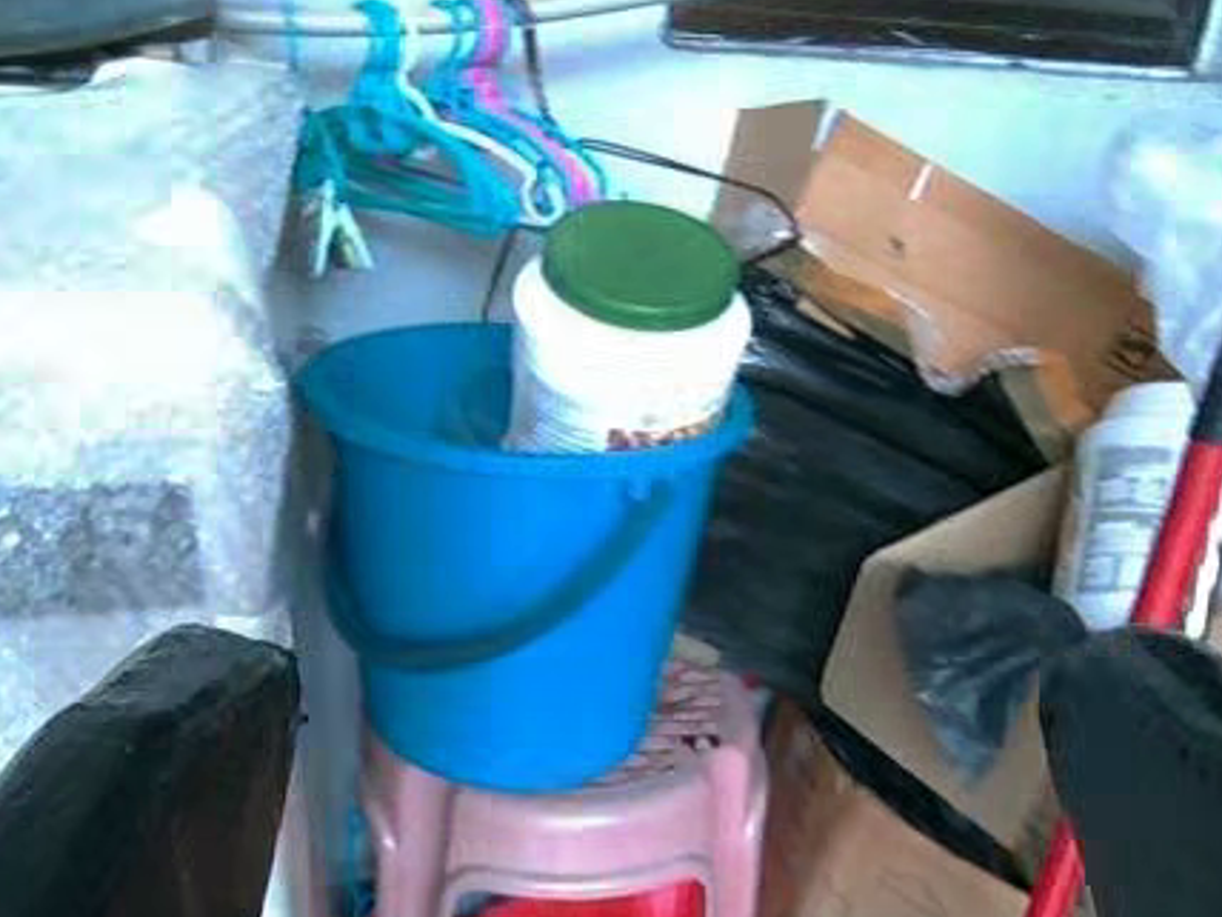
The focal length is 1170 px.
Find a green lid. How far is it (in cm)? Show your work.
Pixel: (635, 267)
Edges: (547, 247), (734, 285)
Size in pixels = √((734 - 547)² + (285 - 247)²) = 191 px
Physical size ≈ 10.3 cm
Depth = focal length · physical size / size in pixels = 1170 · 10.3 / 191 = 63.1 cm
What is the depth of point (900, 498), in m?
0.890
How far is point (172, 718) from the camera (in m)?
0.078
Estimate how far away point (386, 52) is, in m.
0.747
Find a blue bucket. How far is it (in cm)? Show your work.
Pixel: (535, 641)
Edges: (333, 511), (677, 609)
Size in pixels = √((677 - 333)² + (609 - 511)²) = 358 px
Physical size ≈ 21.8 cm
Depth = focal length · physical size / size in pixels = 1170 · 21.8 / 358 = 71.2 cm
